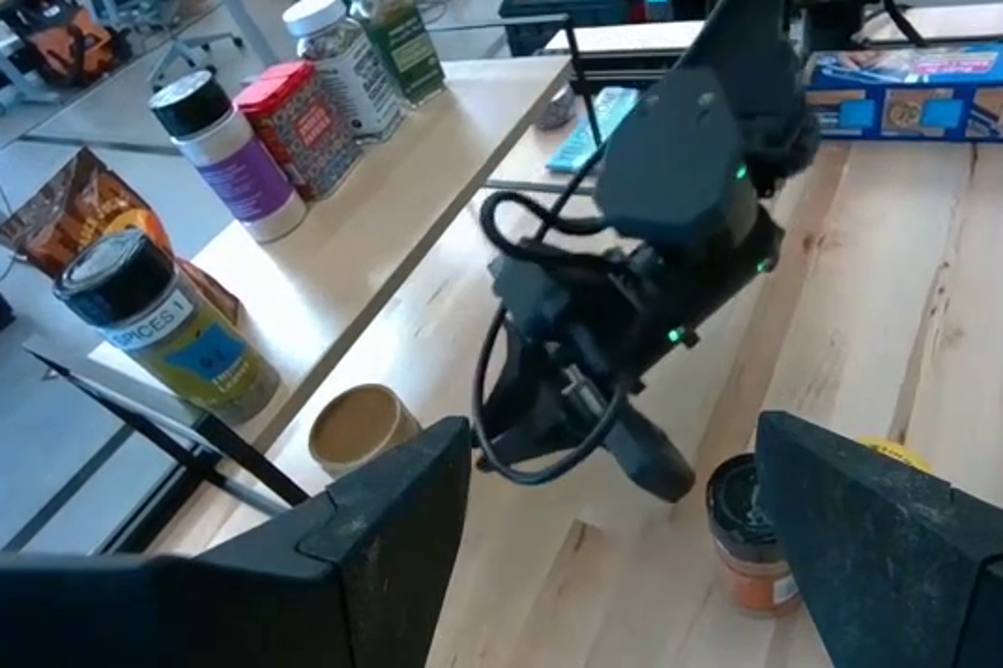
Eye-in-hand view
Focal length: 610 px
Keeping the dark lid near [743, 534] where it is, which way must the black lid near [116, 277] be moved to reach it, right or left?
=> right
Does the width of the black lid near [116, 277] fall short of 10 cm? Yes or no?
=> yes
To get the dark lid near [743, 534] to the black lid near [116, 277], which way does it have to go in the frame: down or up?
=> up
